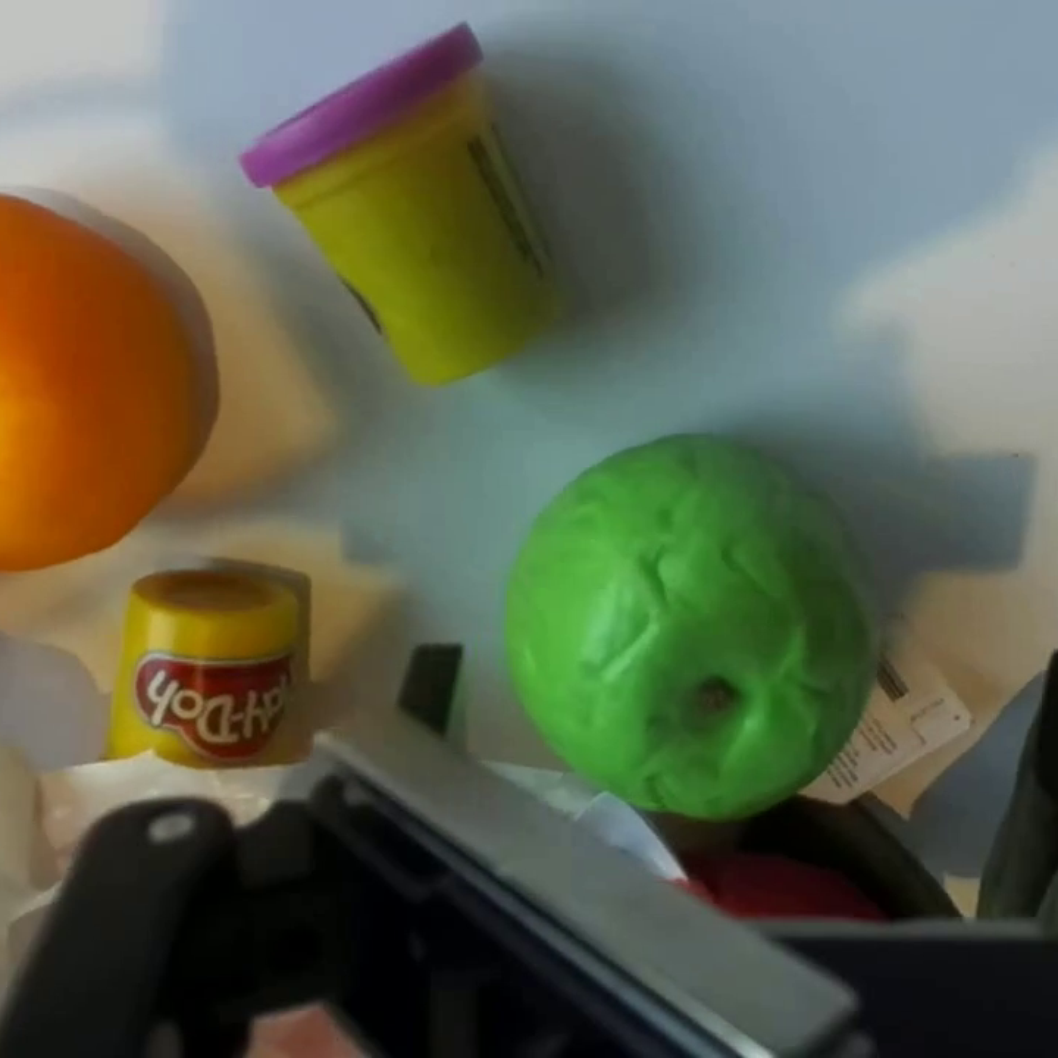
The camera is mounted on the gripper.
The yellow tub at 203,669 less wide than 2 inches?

yep

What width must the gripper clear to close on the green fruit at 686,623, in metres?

approx. 0.076 metres

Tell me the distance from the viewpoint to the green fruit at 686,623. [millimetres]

approx. 198 millimetres

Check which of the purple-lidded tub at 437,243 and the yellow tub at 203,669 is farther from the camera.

the yellow tub

